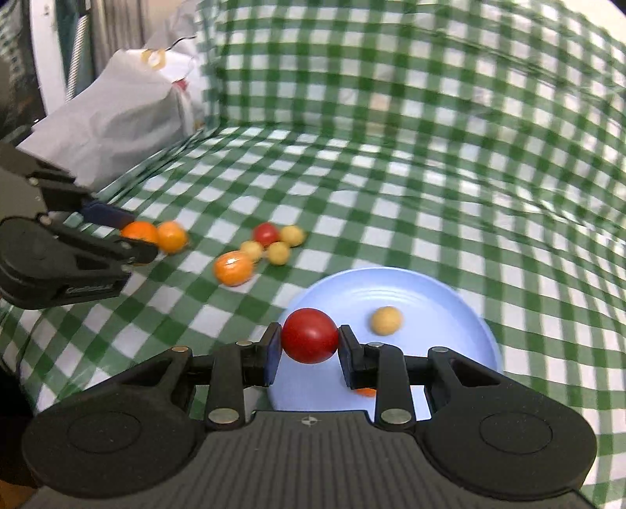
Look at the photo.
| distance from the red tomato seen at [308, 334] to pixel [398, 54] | 53 centimetres. |
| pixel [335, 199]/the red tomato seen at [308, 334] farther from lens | Pixel [335, 199]. |
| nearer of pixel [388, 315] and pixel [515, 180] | Pixel [388, 315]. |
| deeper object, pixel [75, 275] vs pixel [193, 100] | Pixel [193, 100]. |
